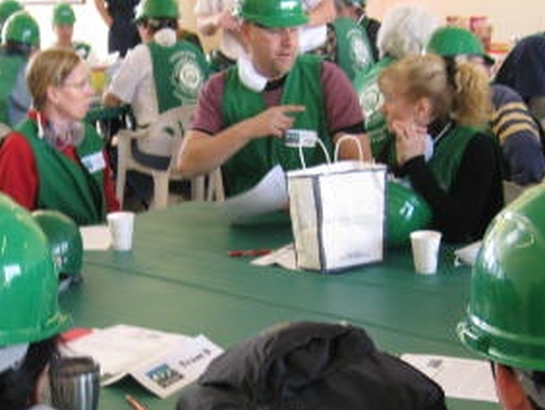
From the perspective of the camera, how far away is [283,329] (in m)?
2.10

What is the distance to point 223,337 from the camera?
276 centimetres

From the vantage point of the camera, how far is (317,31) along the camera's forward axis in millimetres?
7136

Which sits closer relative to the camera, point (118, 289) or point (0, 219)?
point (0, 219)

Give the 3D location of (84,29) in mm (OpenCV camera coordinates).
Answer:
(-2092, -1936, 12653)

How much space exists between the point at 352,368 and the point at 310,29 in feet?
17.0

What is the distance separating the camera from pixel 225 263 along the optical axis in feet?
11.5

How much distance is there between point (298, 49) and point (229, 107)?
349mm

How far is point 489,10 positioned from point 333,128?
5.83 meters

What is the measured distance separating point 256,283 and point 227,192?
4.94 ft

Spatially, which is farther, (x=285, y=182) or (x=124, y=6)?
(x=124, y=6)

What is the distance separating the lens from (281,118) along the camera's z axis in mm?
3986

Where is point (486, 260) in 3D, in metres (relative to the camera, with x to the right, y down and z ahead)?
(0.26, 0.07, 1.42)

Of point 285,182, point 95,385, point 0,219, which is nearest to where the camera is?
point 0,219

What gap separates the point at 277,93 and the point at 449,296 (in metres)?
1.38

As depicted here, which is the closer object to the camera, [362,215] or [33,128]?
[362,215]

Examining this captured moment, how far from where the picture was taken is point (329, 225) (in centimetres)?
332

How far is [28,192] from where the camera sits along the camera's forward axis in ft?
13.1

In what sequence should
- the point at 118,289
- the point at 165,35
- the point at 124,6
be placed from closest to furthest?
1. the point at 118,289
2. the point at 165,35
3. the point at 124,6

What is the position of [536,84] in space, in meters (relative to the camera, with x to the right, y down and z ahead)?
(1.29, -0.59, 5.81)

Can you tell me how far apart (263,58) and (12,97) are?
3.22 meters

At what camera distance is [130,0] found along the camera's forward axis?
1083 cm

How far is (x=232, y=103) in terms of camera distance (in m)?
4.24
